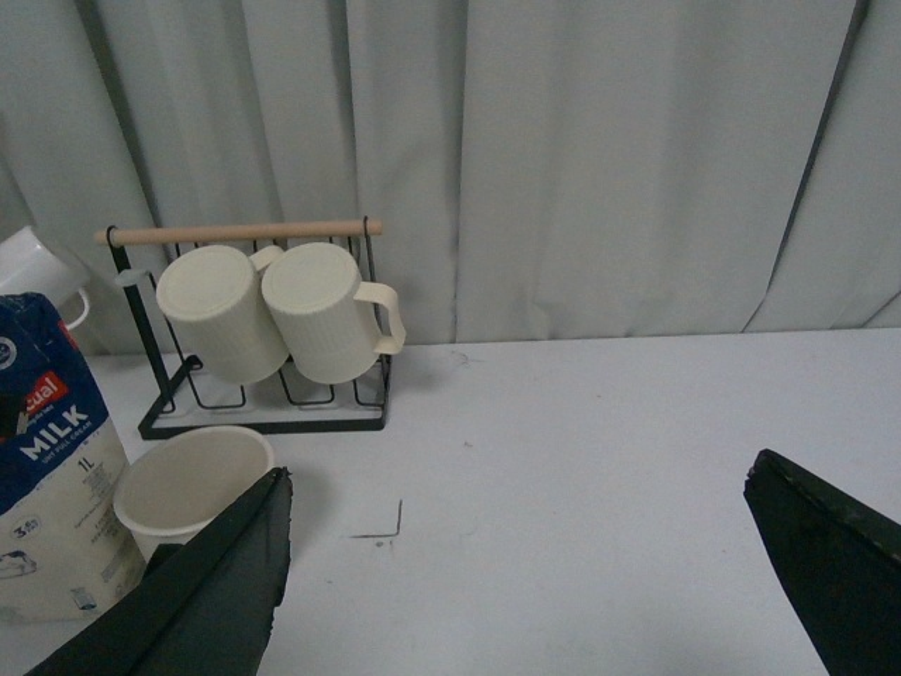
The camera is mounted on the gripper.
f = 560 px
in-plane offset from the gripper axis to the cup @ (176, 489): Left by 7.9 in, then down by 8.3 in
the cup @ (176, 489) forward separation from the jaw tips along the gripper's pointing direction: 8.2 in
